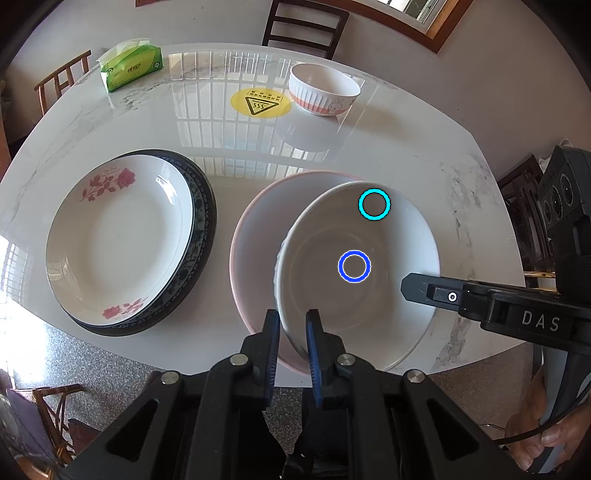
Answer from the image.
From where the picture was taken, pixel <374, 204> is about 141 mm away.
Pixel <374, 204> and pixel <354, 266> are 48 mm apart.
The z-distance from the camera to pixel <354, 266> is 163 mm.
